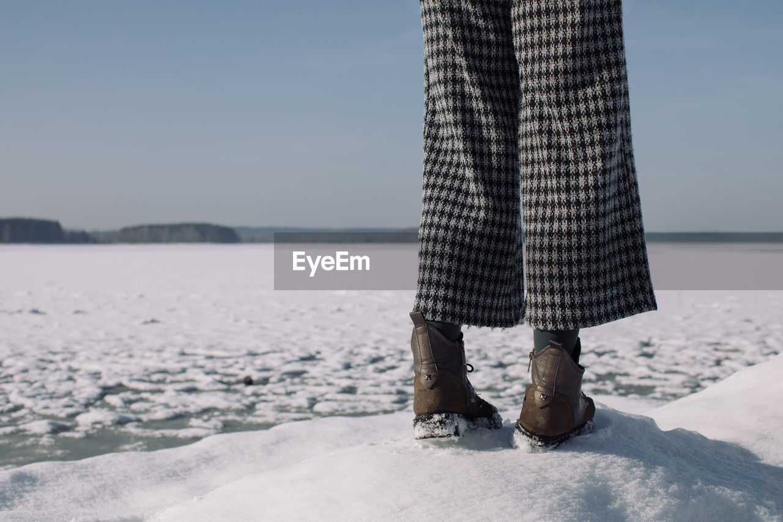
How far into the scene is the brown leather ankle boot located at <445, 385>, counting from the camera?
around 1.29 meters

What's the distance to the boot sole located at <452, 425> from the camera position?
around 1.31 meters

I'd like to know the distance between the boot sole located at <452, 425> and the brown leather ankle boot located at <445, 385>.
around 0.07 meters

